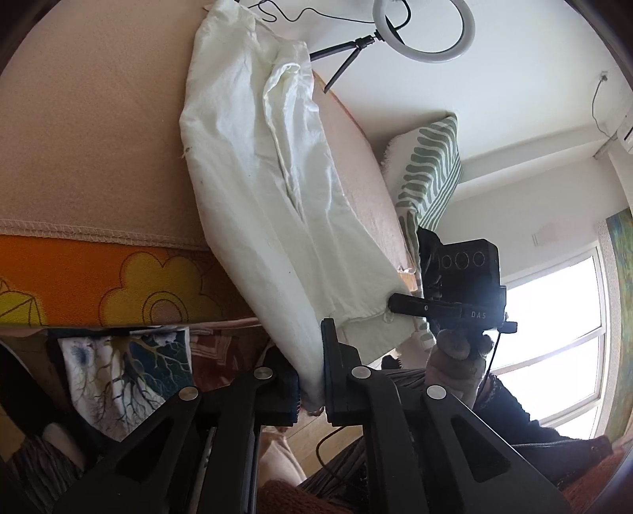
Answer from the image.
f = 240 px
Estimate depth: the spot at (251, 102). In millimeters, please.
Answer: That's 194mm.
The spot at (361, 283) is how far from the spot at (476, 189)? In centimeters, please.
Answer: Looks like 159.6cm.
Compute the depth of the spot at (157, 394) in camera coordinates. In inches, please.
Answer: 12.2in, roughly.
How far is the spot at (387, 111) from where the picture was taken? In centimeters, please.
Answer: Depth: 77.1cm.
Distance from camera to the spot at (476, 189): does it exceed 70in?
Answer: no
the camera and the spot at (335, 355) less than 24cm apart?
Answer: yes
